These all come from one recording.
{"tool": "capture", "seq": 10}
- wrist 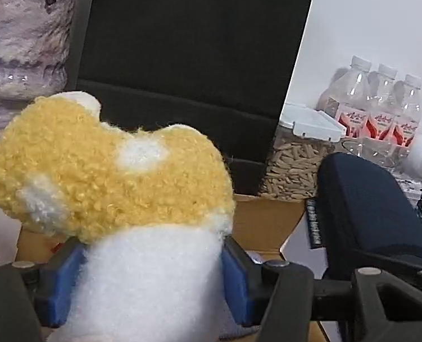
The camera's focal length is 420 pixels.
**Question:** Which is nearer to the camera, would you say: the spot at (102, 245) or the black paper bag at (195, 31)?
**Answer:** spot at (102, 245)

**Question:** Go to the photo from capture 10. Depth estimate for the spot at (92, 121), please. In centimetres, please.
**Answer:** 15.6

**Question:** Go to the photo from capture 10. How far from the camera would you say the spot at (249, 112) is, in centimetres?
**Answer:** 52.2

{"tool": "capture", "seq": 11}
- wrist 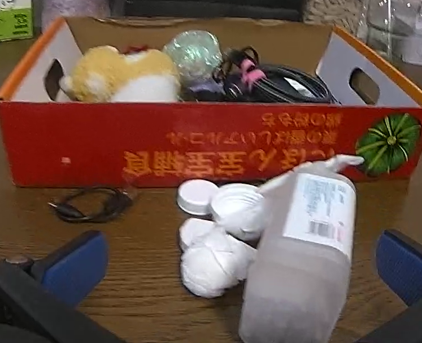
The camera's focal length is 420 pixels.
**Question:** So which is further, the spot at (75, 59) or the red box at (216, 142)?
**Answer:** spot at (75, 59)

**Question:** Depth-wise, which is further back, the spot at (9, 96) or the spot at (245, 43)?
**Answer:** spot at (245, 43)

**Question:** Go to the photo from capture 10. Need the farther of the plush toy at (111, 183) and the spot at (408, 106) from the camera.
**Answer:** spot at (408, 106)

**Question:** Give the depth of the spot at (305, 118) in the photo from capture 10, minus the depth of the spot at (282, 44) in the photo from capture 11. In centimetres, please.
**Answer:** 9.6

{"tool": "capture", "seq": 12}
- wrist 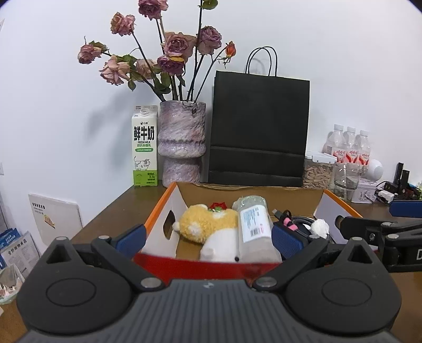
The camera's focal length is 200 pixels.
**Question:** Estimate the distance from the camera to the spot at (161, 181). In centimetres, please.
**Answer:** 60.8

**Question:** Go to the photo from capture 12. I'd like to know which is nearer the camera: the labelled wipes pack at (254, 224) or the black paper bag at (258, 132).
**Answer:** labelled wipes pack

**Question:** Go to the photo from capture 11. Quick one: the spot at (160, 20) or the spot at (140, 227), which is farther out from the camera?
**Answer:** spot at (160, 20)

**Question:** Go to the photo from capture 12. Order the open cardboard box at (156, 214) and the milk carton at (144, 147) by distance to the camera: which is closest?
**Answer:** open cardboard box

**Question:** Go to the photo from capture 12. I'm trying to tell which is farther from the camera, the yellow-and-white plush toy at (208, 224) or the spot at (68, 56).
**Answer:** spot at (68, 56)

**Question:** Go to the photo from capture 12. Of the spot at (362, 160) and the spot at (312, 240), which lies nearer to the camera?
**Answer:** spot at (312, 240)

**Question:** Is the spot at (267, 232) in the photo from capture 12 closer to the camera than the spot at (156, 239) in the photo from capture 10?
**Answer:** No

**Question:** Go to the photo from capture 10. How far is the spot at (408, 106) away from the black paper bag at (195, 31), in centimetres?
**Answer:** 42.4

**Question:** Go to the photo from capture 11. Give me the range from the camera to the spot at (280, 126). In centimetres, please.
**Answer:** 28.9

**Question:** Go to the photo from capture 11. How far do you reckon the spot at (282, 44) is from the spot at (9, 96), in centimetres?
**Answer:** 33.4

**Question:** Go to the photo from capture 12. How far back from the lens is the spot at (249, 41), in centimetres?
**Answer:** 50.6

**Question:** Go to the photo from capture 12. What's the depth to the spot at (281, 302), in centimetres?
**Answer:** 4.9

